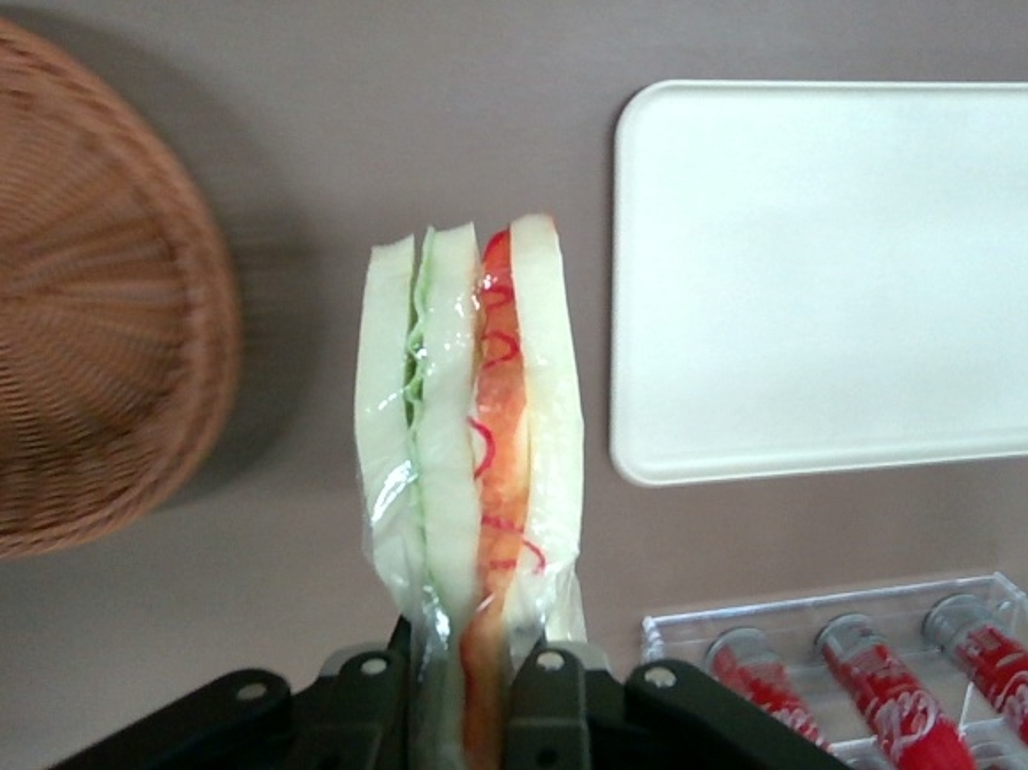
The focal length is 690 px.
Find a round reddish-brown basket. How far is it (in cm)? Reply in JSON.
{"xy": [119, 308], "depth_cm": 38.8}
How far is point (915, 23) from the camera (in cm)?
41.6
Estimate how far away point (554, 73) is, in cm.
39.7
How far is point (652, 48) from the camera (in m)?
0.400
